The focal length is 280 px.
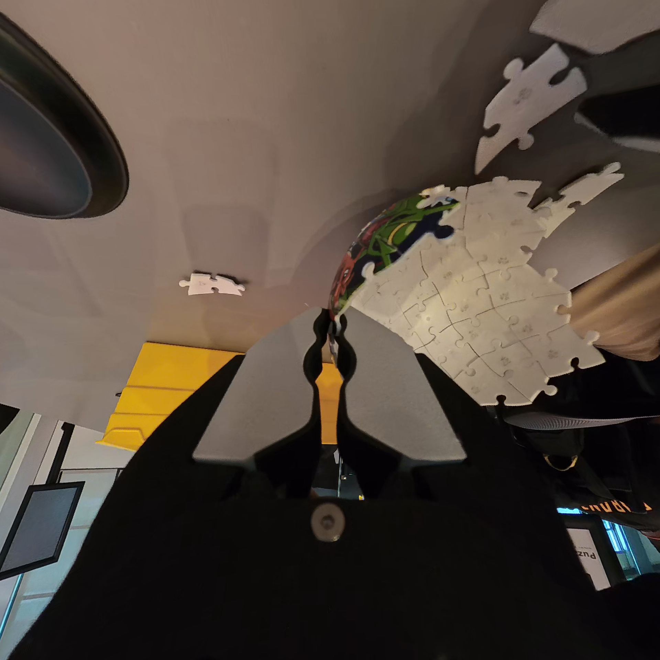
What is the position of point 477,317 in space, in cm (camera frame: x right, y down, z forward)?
(9.9, -0.9, 18.6)

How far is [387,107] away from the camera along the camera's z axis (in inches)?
4.24

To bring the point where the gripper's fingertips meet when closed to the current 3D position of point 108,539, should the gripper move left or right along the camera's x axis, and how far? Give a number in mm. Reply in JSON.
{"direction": "left", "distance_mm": 40}

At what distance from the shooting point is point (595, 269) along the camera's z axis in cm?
20.0

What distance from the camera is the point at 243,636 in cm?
3.8

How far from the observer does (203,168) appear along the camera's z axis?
128 mm

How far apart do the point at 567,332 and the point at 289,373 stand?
0.153 meters

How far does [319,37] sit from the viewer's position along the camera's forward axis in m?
0.090

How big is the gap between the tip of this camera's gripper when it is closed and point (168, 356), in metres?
0.236

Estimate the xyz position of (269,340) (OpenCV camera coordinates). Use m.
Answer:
(-0.022, 0.004, 0.101)

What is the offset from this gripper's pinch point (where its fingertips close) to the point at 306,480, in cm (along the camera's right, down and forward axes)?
(-2.4, 16.0, 13.2)

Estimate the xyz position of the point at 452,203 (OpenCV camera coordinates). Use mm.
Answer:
(39, -40, 89)

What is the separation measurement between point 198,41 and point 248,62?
1.6 cm

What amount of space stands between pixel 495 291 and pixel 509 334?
0.094 ft

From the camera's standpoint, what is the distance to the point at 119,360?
13.72 inches

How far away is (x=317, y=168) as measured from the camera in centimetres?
12.9

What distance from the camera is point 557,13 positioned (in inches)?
2.83

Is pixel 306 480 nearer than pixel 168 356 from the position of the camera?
Yes

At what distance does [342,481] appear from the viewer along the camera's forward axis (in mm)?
2047

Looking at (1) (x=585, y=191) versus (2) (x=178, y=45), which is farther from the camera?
(1) (x=585, y=191)

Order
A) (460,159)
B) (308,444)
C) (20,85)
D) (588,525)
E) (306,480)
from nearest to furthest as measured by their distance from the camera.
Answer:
(308,444), (20,85), (460,159), (306,480), (588,525)

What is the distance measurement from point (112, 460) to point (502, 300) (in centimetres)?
539.6

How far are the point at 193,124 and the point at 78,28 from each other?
0.036m

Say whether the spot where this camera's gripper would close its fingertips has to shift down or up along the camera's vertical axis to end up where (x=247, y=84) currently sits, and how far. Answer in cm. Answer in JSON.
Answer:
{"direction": "up", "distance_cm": 7.9}

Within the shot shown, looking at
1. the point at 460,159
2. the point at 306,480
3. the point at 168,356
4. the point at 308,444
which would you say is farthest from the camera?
the point at 168,356

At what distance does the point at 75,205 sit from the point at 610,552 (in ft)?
2.731

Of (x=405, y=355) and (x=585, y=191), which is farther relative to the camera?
(x=585, y=191)
